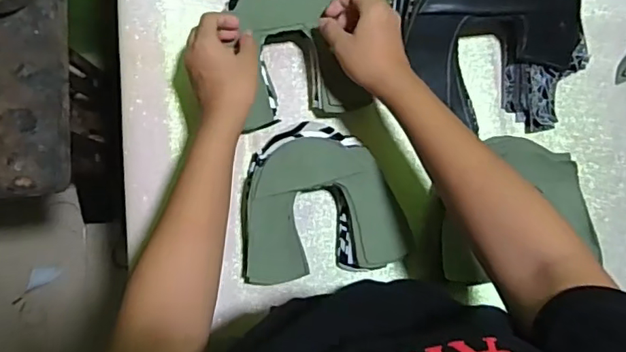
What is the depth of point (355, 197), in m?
0.553
